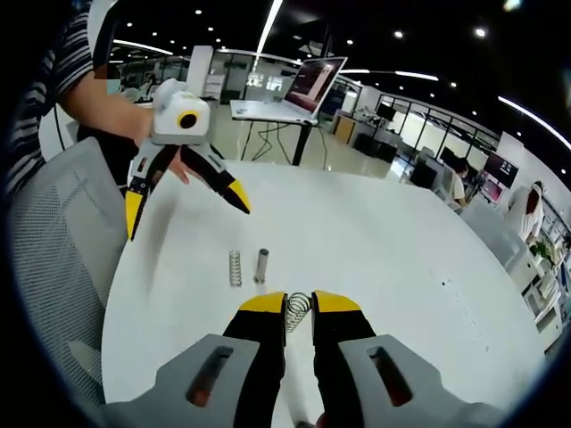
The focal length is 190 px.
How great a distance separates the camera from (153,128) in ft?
0.553

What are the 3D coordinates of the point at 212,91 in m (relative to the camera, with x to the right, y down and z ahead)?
(-2.230, -3.344, 4.149)

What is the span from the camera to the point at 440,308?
24.0 cm

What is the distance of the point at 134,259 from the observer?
19.7 cm

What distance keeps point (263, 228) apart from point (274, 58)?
583.8 cm

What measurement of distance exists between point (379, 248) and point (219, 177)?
32.3 cm

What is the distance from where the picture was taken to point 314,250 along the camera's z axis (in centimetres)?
31.2

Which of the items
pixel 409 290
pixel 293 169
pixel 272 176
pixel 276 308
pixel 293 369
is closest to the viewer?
pixel 276 308

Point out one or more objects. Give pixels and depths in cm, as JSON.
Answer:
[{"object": "loose spring", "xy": [235, 267], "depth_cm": 23.9}, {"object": "laptop", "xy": [312, 85], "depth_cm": 56.9}]

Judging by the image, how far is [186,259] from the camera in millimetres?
232

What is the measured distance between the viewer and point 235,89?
4.385 m

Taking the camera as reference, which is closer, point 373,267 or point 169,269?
point 169,269

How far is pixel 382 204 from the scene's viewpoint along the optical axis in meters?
0.534

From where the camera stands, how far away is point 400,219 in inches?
19.04

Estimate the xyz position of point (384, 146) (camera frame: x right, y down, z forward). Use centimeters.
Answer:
(250.4, -176.0, 450.2)

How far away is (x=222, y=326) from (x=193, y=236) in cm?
15.3

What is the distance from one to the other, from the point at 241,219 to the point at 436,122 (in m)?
6.118

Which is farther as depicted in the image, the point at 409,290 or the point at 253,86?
the point at 253,86
